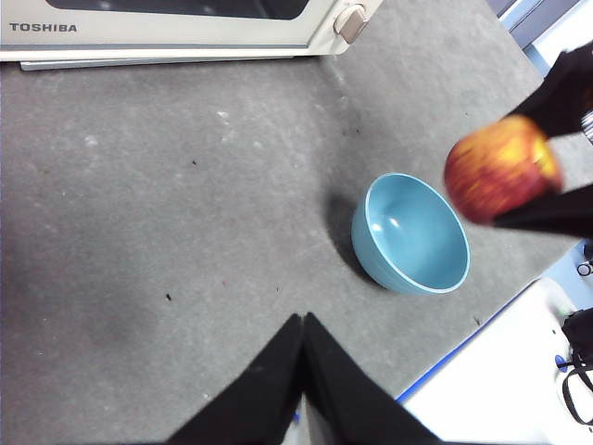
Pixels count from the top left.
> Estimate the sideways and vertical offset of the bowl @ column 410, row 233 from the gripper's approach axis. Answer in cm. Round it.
11 cm to the right, 10 cm down
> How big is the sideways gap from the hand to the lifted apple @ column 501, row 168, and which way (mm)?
106 mm to the right
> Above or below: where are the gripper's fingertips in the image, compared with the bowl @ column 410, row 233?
below
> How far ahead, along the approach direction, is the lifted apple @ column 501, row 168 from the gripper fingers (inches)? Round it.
5 in
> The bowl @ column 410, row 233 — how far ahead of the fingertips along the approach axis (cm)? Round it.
31 cm
